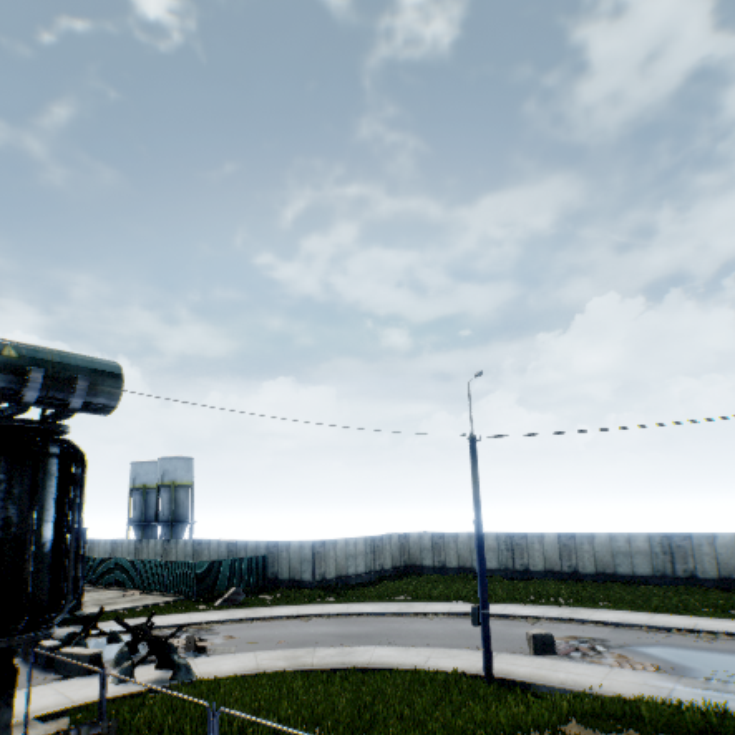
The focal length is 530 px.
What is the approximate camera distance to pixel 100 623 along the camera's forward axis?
26.6 m

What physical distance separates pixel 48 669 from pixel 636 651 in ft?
73.4

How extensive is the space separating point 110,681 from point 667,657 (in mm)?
19587

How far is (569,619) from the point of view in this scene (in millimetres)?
24788

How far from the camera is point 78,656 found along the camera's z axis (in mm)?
17926

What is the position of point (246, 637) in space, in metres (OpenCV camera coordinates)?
(-5.61, 12.61, 23.27)

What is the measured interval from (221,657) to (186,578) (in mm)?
17882

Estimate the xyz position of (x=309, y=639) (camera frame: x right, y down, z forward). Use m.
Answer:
(-2.63, 12.32, 22.64)

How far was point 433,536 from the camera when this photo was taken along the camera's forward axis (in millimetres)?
45185

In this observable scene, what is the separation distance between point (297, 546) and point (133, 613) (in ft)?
39.8

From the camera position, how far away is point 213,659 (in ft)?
62.5

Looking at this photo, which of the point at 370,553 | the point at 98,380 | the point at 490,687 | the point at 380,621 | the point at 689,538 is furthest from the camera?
the point at 370,553

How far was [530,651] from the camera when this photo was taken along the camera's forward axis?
19.2m

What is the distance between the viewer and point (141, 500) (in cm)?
6319

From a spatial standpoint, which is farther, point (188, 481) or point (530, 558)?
point (188, 481)

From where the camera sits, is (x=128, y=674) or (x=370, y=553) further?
(x=370, y=553)

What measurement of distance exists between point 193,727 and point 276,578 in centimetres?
2757

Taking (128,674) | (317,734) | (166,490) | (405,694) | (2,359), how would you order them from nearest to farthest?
(2,359) < (317,734) < (405,694) < (128,674) < (166,490)

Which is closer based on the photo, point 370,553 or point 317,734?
point 317,734

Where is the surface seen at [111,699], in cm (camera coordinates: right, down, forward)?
(-764, 998, 1483)

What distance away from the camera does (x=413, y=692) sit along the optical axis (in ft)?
48.9

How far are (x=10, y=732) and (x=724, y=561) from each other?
38523 mm

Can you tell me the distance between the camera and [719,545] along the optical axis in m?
33.0
